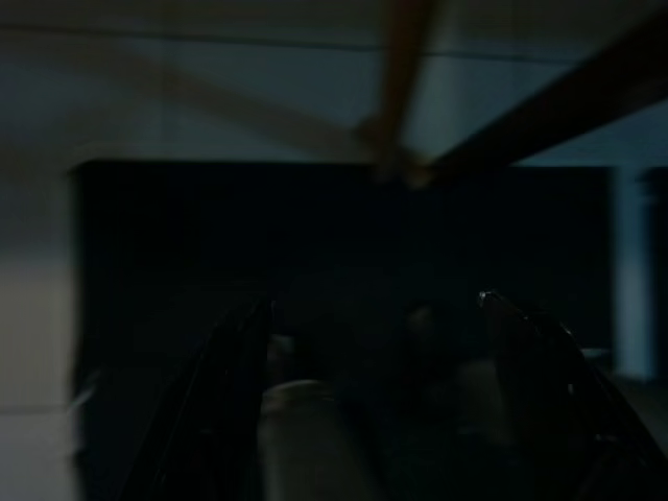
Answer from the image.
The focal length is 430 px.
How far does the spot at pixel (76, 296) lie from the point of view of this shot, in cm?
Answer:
approx. 58.7 cm
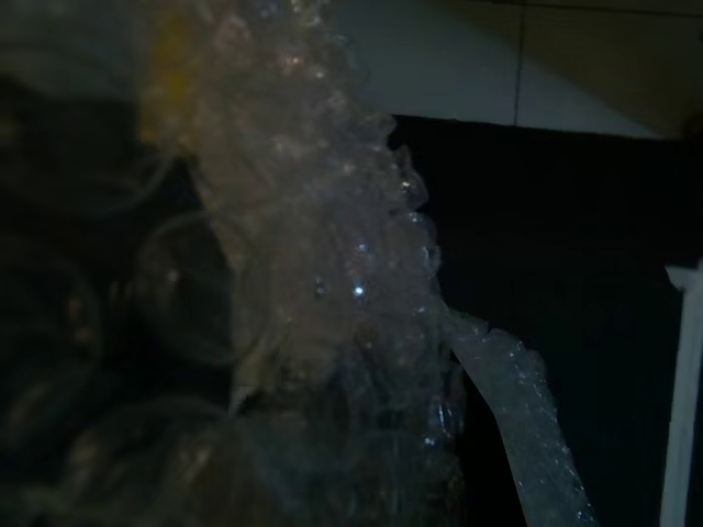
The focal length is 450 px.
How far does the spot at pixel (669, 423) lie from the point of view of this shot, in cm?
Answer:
approx. 57.6 cm
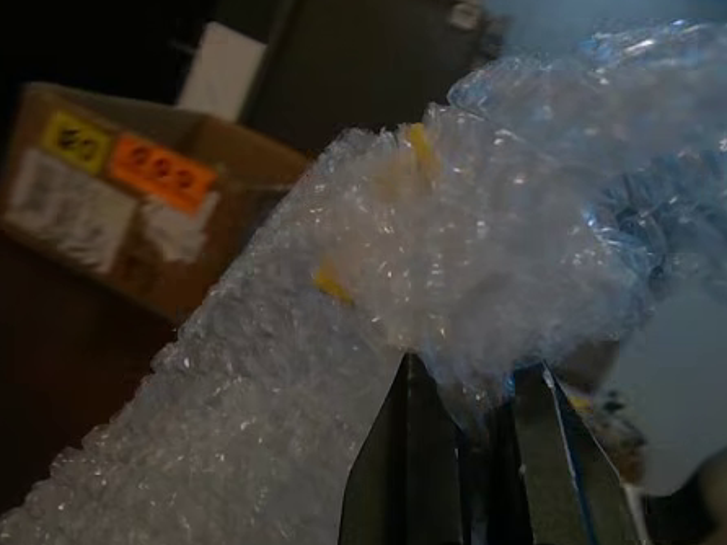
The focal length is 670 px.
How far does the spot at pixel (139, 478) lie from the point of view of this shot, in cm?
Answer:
approx. 14.3 cm
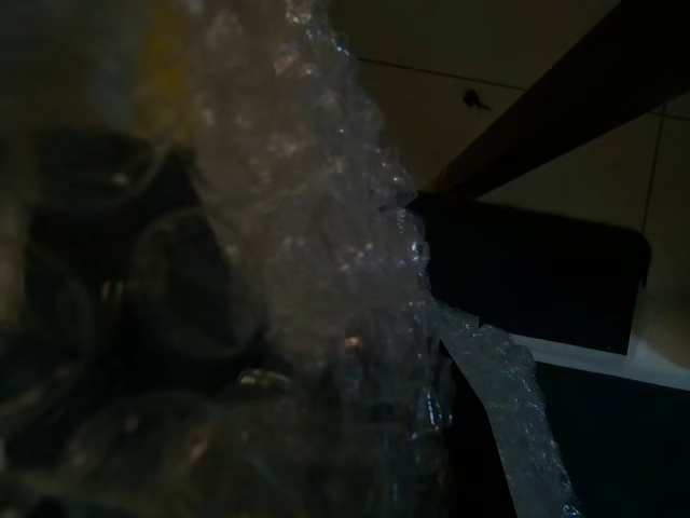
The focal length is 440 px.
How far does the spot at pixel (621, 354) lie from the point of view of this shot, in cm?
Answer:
approx. 57.6 cm
